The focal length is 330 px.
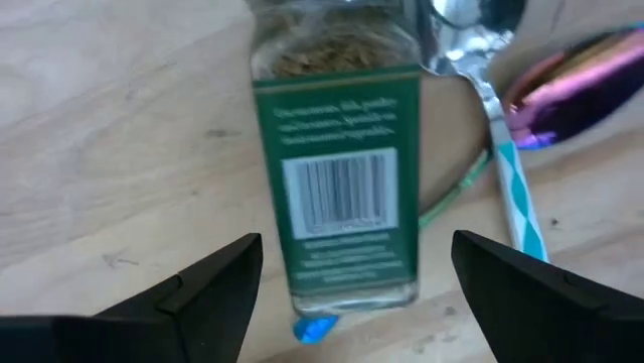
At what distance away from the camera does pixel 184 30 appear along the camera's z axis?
0.356 ft

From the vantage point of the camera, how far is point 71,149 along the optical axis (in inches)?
4.78

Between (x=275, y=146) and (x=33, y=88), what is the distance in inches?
3.85

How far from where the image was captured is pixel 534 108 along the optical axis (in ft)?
0.366

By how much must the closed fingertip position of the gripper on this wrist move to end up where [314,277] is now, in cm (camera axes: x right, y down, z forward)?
(-1.3, 0.8, -1.3)

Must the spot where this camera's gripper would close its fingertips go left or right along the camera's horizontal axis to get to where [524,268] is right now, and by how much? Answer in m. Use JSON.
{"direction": "right", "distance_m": 0.036}

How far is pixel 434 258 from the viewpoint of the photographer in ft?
0.483

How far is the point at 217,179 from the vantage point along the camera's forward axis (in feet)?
0.422

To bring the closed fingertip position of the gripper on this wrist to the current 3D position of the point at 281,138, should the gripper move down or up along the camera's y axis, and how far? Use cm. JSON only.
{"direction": "up", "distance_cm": 3.0}

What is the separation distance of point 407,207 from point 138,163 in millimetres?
102

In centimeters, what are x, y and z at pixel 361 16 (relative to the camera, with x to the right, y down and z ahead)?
(0.8, -3.8, 7.4)

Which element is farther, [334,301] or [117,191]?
[117,191]

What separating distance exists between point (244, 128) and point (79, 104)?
0.192ft

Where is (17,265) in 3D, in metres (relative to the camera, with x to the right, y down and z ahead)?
(-0.132, 0.035, 0.139)

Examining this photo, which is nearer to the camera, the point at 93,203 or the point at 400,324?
the point at 93,203

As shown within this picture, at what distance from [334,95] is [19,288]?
0.546 feet

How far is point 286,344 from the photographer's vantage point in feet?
0.532

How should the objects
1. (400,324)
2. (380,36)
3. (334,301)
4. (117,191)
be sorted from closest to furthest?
(380,36) → (334,301) → (117,191) → (400,324)

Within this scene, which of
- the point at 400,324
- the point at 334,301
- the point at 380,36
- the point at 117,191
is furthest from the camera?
the point at 400,324

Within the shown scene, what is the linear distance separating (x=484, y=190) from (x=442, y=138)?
0.100 ft

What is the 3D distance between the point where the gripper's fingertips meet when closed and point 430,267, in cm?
5.8

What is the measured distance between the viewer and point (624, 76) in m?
0.103

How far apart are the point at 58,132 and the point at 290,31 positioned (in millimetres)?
101

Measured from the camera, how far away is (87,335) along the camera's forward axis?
1.55 inches

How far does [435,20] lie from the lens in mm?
98

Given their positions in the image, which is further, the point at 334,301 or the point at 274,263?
the point at 274,263

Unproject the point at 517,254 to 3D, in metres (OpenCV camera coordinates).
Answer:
(0.050, 0.018, 0.084)
